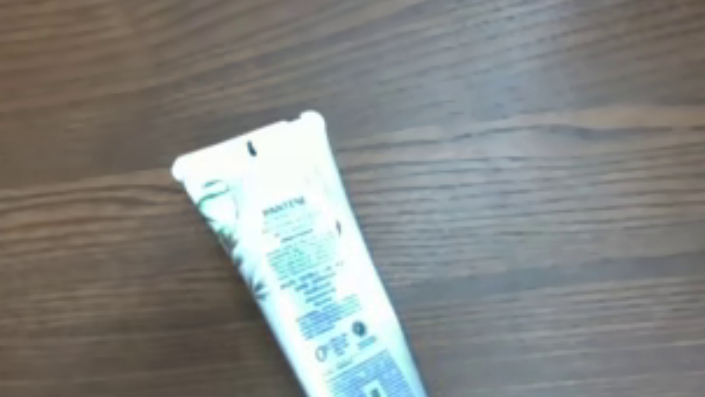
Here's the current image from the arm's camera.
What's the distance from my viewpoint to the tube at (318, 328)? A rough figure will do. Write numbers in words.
three hundred twenty-eight millimetres
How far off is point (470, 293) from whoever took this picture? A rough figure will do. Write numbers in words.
three hundred sixty-eight millimetres
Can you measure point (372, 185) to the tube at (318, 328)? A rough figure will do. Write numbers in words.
seventy-nine millimetres
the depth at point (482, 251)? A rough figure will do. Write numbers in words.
three hundred sixty-nine millimetres
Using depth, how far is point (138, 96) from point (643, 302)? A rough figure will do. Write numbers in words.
two hundred sixty-four millimetres
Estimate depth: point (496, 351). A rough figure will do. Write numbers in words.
three hundred sixty-seven millimetres
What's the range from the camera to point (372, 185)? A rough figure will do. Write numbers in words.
three hundred seventy-two millimetres
